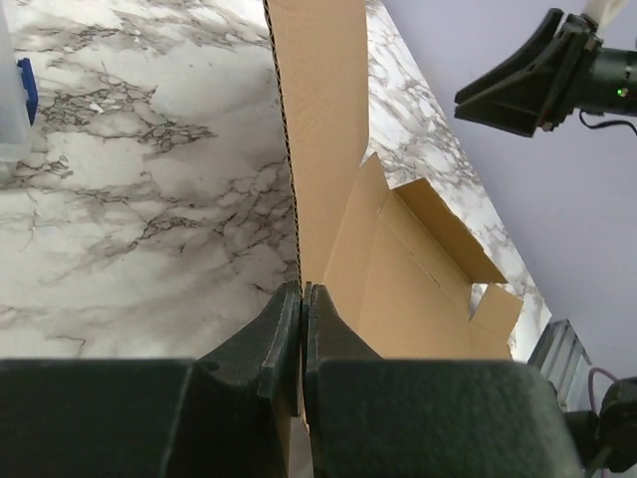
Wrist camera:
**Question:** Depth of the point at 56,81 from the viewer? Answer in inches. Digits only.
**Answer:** 10.0

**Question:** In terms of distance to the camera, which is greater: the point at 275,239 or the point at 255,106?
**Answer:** point at 255,106

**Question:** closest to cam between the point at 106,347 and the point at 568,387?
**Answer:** point at 106,347

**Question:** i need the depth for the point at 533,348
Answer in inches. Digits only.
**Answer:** 23.4

